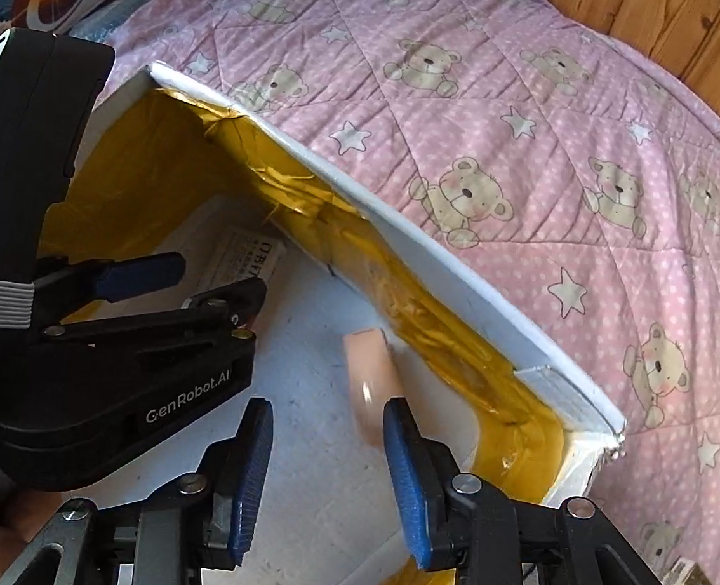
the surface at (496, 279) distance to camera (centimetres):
22.4
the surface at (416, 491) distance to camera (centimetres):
7.8
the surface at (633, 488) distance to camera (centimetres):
18.1
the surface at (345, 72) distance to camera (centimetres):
27.5
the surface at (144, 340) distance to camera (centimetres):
9.9
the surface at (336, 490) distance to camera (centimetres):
18.6
